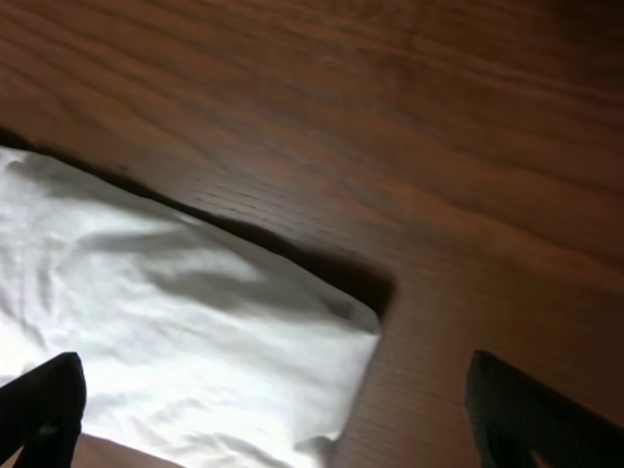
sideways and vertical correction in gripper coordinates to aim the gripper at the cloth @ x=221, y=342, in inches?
It's 1.1in to the left and 3.3in down.

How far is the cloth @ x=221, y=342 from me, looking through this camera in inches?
It's roughly 9.3in from the lens.

